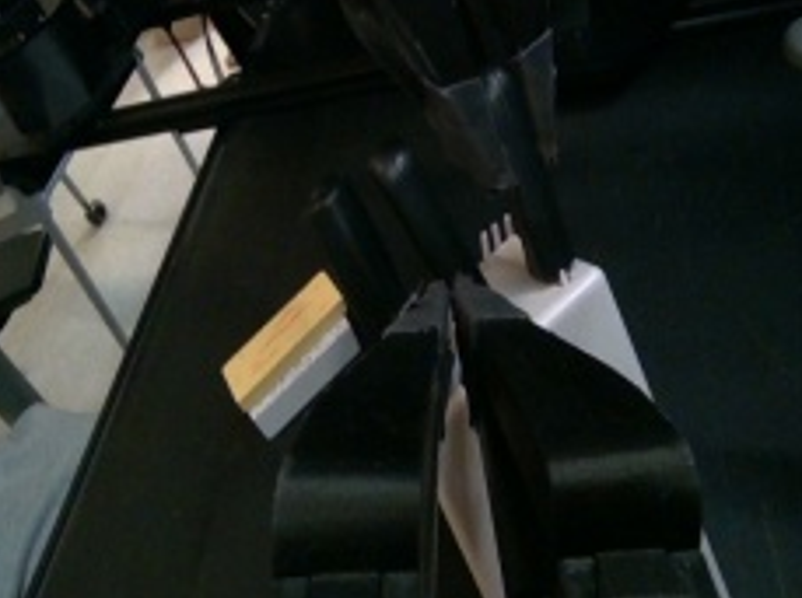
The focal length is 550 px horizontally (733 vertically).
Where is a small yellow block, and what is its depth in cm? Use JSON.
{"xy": [285, 340], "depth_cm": 31.4}
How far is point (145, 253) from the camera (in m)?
1.617
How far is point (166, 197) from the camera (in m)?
1.744
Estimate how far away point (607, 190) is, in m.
0.359
